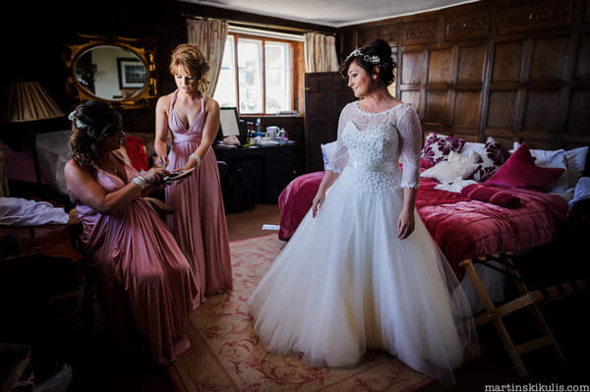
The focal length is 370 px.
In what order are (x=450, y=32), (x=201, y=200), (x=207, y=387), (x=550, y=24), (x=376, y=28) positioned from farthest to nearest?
(x=376, y=28)
(x=450, y=32)
(x=550, y=24)
(x=201, y=200)
(x=207, y=387)

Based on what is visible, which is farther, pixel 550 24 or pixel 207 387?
pixel 550 24

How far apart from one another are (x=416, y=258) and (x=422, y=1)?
4020mm

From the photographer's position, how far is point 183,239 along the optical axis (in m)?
2.61

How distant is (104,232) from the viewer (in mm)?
2029

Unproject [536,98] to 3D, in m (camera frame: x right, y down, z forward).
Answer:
(2.73, -1.10, 4.18)

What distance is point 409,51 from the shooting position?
5391mm

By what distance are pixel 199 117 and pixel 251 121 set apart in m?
3.37

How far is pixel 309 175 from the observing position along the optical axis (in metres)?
3.77

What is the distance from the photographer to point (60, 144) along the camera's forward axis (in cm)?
362

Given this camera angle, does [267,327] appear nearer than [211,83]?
Yes

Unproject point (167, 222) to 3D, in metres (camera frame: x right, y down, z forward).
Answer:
(-0.90, 0.19, 2.62)

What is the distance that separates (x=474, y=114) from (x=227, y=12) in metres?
3.56

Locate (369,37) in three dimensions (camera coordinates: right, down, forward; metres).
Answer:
(1.19, -2.54, 5.93)

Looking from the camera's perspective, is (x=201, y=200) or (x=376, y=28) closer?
(x=201, y=200)

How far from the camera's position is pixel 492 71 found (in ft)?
14.9

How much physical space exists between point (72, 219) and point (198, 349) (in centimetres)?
103

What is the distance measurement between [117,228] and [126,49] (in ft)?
10.4

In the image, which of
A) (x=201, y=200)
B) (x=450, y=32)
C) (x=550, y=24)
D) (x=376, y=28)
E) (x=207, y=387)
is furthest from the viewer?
(x=376, y=28)

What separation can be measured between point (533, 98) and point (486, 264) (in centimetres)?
294

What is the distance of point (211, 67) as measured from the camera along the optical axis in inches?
200

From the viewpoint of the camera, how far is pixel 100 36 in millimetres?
4133

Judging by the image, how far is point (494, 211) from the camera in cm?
277
